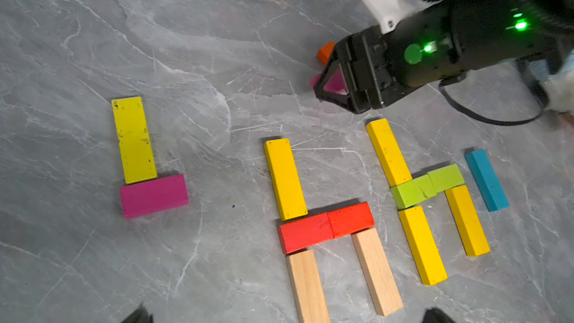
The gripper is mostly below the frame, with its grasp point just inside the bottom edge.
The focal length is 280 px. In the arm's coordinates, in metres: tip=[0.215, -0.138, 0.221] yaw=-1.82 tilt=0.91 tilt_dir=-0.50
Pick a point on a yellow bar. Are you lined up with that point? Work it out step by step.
Yellow bar: pixel (128, 107)
Spot straight below the gripper: (229, 301)
Gap right in the picture ≈ -0.124 m
Gap up in the picture ≈ 0.179 m
Picture right, in the arm's axes = (cos(yaw), sin(yaw)) = (cos(-1.82), sin(-1.82)) = (-0.247, -0.969)
Picture up, in the arm's axes = (-sin(yaw), cos(yaw)) = (0.969, -0.247)
Move = gap right × picture right + gap up × picture up = -0.124 × (-0.247, -0.969) + 0.179 × (0.969, -0.247) = (0.204, 0.076) m
Goal = tip + move = (0.215, -0.138) + (0.204, 0.076) = (0.419, -0.062) m
Length of the move = √(0.204² + 0.076²) = 0.218 m
Lined up (within 0.02 m)? 0.218 ≥ 0.02, so no
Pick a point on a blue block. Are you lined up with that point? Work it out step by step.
Blue block: pixel (489, 185)
Spot straight below the gripper: (229, 301)
Gap right in the picture ≈ 0.375 m
Gap up in the picture ≈ 0.147 m
Picture right, in the arm's axes = (cos(yaw), sin(yaw)) = (cos(-1.82), sin(-1.82)) = (-0.247, -0.969)
Picture up, in the arm's axes = (-sin(yaw), cos(yaw)) = (0.969, -0.247)
Move = gap right × picture right + gap up × picture up = 0.375 × (-0.247, -0.969) + 0.147 × (0.969, -0.247) = (0.050, -0.400) m
Goal = tip + move = (0.215, -0.138) + (0.050, -0.400) = (0.265, -0.538) m
Length of the move = √(0.050² + (-0.400)²) = 0.403 m
Lined up (within 0.02 m)? 0.403 ≥ 0.02, so no
